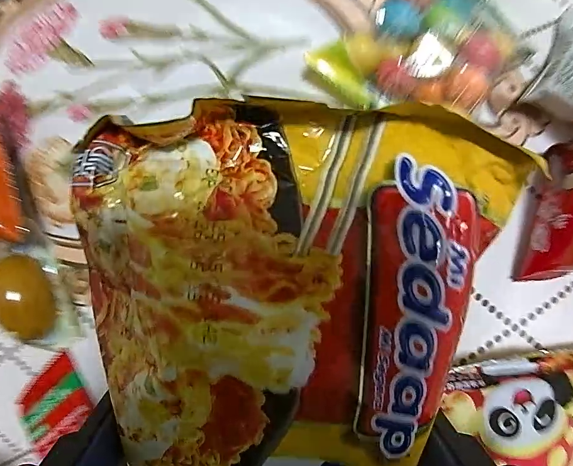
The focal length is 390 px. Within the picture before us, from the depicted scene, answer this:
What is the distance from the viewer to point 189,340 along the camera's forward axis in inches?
2.59

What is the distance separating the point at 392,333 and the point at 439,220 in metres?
0.021

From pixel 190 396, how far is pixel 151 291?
2.1 centimetres

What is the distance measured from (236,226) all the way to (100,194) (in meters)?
0.026

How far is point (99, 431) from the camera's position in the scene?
2.83 inches

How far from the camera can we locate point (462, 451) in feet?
0.228

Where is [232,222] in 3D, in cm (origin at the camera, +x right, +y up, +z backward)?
(-0.9, 0.2, -6.4)

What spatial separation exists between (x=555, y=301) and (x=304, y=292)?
0.385 ft

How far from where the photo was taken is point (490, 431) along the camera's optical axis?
107 millimetres

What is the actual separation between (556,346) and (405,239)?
109 mm

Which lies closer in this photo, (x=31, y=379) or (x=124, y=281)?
(x=124, y=281)

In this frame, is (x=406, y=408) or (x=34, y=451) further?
(x=34, y=451)

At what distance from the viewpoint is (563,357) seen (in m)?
0.117

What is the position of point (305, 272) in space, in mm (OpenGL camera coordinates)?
(3, -7, -65)

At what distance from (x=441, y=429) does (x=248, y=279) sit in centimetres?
5.9

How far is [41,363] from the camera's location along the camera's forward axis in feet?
0.421

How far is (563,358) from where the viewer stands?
0.384 ft

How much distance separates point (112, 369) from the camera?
0.232 feet

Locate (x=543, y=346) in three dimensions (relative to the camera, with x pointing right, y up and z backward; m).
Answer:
(0.098, -0.039, -0.120)

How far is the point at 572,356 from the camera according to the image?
118 mm
